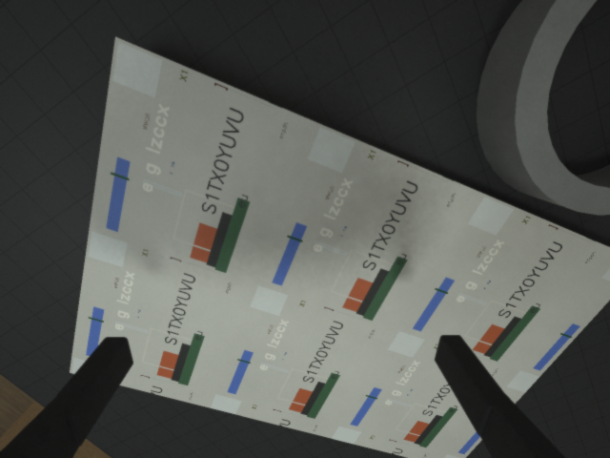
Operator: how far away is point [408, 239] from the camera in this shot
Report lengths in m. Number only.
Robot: 0.129
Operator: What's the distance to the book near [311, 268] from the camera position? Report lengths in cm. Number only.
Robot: 13.3
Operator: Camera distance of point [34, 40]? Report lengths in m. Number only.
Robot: 0.112
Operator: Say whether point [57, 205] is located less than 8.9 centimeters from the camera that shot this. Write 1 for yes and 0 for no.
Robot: 0
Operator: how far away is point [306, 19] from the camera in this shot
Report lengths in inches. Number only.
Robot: 4.4
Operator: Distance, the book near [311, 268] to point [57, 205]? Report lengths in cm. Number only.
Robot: 12.4
